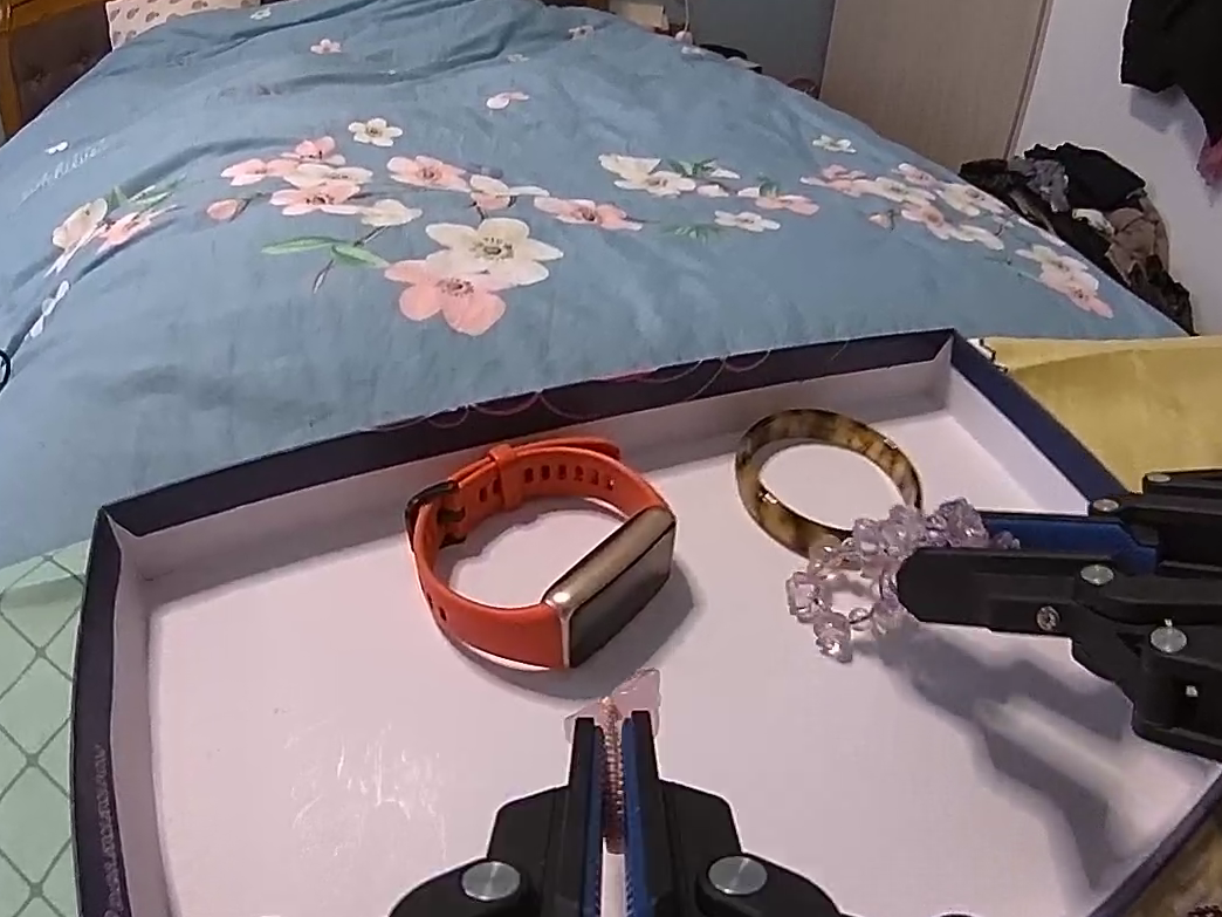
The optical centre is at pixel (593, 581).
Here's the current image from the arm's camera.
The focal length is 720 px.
Q: Camera-frame coordinates of the orange watch (x right, y down, z forward), in millimetres?
A: [0, 8, 162]
